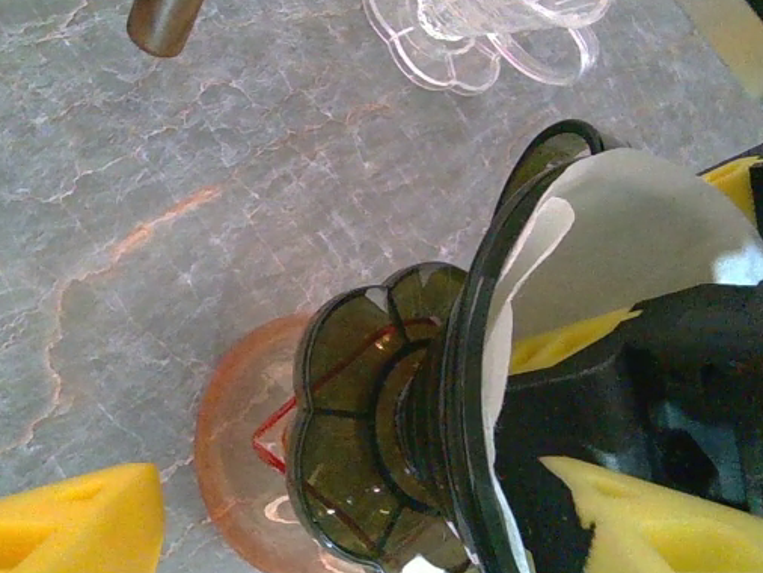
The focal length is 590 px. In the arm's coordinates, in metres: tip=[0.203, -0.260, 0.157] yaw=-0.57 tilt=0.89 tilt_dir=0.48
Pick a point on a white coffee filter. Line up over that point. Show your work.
White coffee filter: at (631, 232)
Going straight down, the gripper lands at: (139, 466)
Error right in the picture ≈ 0.060 m
Error up in the picture ≈ 0.048 m
Picture right, in the arm's axes = (cos(yaw), sin(yaw)) = (cos(-0.57), sin(-0.57)) = (0.842, -0.540)
Picture up, in the arm's axes = (-sin(yaw), cos(yaw)) = (0.540, 0.842)
Move = error right · picture right + error up · picture up = 0.060 · (0.842, -0.540) + 0.048 · (0.540, 0.842) = (0.076, 0.008) m
Goal = tip + move = (0.203, -0.260) + (0.076, 0.008) = (0.279, -0.252) m
Distance to move = √(0.076² + 0.008²) = 0.076 m
Lined up before moving (within 0.02 m)? 0.076 ≥ 0.02, so no
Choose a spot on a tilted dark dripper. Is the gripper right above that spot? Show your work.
Tilted dark dripper: at (374, 436)
Going straight down, the gripper lands at: (139, 466)
Error right in the picture ≈ 0.040 m
Error up in the picture ≈ 0.009 m
Picture right, in the arm's axes = (cos(yaw), sin(yaw)) = (cos(-0.57), sin(-0.57)) = (0.842, -0.540)
Picture up, in the arm's axes = (-sin(yaw), cos(yaw)) = (0.540, 0.842)
Move = error right · picture right + error up · picture up = 0.040 · (0.842, -0.540) + 0.009 · (0.540, 0.842) = (0.039, -0.014) m
Goal = tip + move = (0.203, -0.260) + (0.039, -0.014) = (0.242, -0.274) m
Distance to move = √(0.039² + (-0.014)²) = 0.041 m
Lined up (within 0.02 m)? 0.041 ≥ 0.02, so no
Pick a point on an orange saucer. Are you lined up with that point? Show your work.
Orange saucer: at (231, 466)
Going straight down, the gripper lands at: (139, 466)
Error right in the picture ≈ 0.034 m
Error up in the picture ≈ -0.001 m
Picture right, in the arm's axes = (cos(yaw), sin(yaw)) = (cos(-0.57), sin(-0.57)) = (0.842, -0.540)
Picture up, in the arm's axes = (-sin(yaw), cos(yaw)) = (0.540, 0.842)
Move = error right · picture right + error up · picture up = 0.034 · (0.842, -0.540) + (-0.001) · (0.540, 0.842) = (0.028, -0.019) m
Goal = tip + move = (0.203, -0.260) + (0.028, -0.019) = (0.231, -0.279) m
Distance to move = √(0.028² + (-0.019)²) = 0.034 m
Lined up (within 0.02 m)? 0.034 ≥ 0.02, so no
